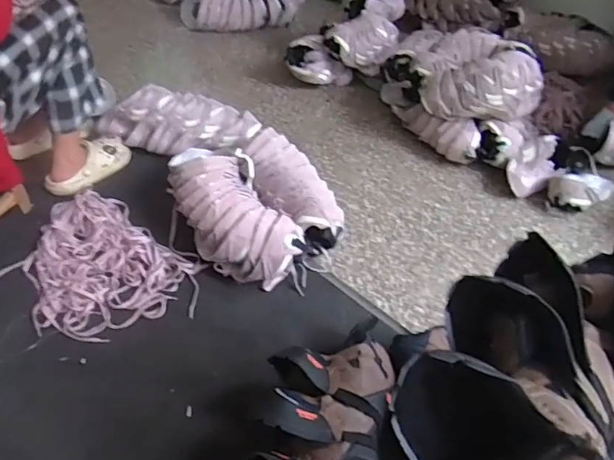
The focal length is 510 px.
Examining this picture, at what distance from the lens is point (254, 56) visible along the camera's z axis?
204.4cm

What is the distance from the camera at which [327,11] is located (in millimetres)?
2568

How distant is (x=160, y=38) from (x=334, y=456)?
6.042ft

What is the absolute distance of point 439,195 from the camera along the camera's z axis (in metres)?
1.455

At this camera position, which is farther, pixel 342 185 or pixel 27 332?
pixel 342 185

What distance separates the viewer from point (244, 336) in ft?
3.504

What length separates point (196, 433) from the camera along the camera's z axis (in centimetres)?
91.3

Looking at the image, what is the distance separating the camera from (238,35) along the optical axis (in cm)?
213.2

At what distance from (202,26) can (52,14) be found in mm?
1054

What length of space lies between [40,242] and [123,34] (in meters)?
1.190

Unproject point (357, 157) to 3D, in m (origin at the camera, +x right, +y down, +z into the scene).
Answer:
(0.158, -0.225, 1.566)

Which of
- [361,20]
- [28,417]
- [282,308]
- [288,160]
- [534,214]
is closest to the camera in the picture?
[28,417]

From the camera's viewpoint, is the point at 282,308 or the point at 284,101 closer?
the point at 282,308

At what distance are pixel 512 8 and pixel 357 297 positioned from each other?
1695 millimetres

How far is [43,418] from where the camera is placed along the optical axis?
940 millimetres

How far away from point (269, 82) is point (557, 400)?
162.5cm

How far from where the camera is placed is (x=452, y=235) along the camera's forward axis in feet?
4.370

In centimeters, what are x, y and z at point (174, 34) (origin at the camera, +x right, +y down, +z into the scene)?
(-56.6, -83.7, 214.1)

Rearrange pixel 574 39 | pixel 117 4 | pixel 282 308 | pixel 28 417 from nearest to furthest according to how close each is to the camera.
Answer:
pixel 28 417
pixel 282 308
pixel 574 39
pixel 117 4

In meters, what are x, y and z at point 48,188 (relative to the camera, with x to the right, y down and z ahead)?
(-0.685, -0.110, 1.342)

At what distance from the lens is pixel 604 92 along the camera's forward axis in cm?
161.6

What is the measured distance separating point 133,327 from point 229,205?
32.6cm

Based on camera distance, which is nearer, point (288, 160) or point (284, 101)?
point (288, 160)
